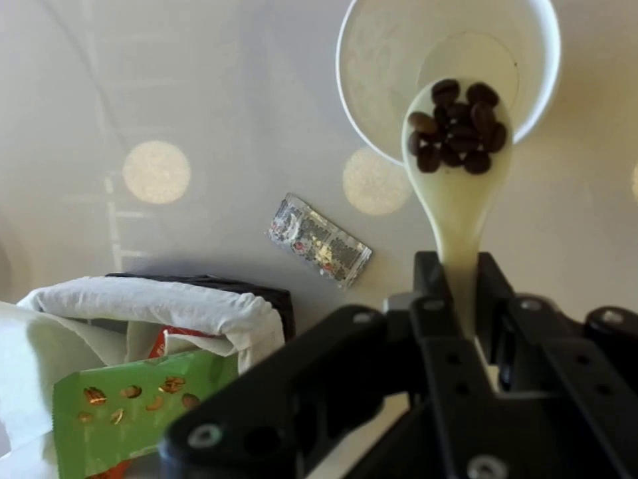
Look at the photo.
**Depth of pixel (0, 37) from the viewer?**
About 0.417 m.

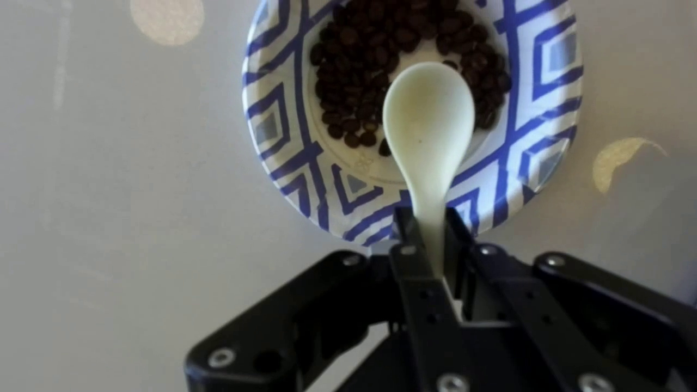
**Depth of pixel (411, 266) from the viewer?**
About 0.118 m.

